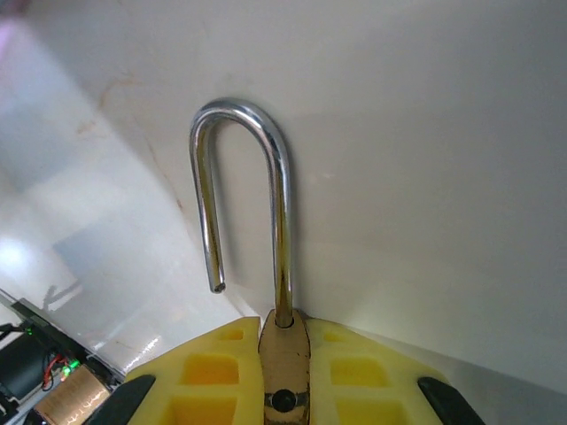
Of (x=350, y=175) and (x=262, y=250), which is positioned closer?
(x=350, y=175)

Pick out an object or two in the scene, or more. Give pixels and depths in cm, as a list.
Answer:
- padlock [284,354]: 7.7 cm
- silver shackle [282,221]: 7.1 cm

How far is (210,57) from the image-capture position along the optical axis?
6.4cm

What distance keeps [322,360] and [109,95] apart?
0.082 m

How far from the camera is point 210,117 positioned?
0.067 m

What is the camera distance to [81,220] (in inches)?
6.03

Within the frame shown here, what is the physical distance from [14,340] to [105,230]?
391 mm

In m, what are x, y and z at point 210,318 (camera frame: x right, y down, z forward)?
(-0.026, 0.040, 0.130)

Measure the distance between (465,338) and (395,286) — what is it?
1.6cm

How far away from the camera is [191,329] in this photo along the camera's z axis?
14.8 centimetres

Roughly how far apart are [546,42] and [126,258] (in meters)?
0.149

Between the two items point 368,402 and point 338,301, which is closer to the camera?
point 368,402

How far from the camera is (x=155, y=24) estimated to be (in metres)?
0.067

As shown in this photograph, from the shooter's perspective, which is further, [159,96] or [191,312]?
[191,312]

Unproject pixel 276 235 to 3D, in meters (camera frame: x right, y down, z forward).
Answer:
(-0.001, 0.005, 0.074)

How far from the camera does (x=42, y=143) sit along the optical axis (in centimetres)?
13.2

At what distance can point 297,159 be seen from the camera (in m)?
0.065

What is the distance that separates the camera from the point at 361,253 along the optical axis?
2.73 inches
